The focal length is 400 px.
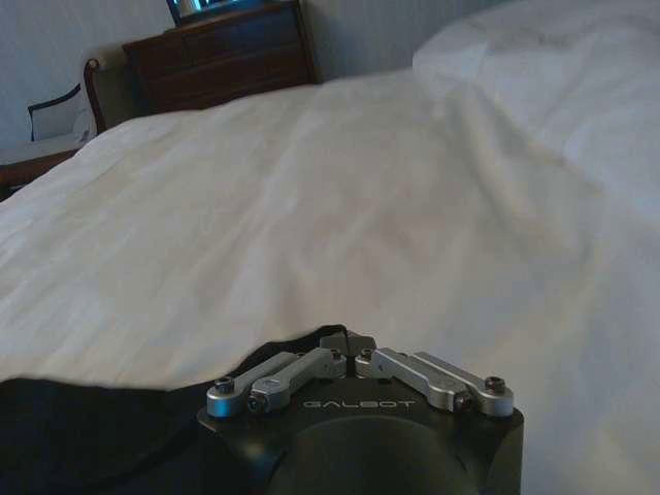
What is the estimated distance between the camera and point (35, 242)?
22.13 inches

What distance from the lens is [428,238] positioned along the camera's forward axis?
36.8cm

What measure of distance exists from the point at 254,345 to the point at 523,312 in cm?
19.5

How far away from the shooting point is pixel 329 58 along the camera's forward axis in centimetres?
295.8

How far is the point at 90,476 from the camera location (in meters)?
0.240

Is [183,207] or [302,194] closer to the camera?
[302,194]

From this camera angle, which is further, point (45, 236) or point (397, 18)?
point (397, 18)

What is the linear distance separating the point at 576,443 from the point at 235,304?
25.9 cm

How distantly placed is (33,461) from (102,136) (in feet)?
3.744

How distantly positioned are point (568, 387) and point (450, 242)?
0.159 metres

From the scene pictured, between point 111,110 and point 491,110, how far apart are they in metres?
2.676

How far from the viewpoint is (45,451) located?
260 mm

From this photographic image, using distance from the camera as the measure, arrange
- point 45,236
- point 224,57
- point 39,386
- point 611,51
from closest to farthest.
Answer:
point 39,386 → point 611,51 → point 45,236 → point 224,57

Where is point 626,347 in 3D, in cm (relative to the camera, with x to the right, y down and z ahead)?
(17.8, 5.7, 23.8)

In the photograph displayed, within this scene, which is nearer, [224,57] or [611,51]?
[611,51]

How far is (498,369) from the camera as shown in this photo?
0.244m

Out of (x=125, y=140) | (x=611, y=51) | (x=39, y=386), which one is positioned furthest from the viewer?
(x=125, y=140)

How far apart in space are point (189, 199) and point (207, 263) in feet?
0.661

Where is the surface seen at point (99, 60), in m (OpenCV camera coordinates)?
(-1.332, -1.123, 2.359)

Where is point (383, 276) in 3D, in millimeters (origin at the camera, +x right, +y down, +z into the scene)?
(48, 22, 340)

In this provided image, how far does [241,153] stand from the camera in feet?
2.354

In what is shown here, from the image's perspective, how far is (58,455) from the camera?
10.04 inches

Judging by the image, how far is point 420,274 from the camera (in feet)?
1.086
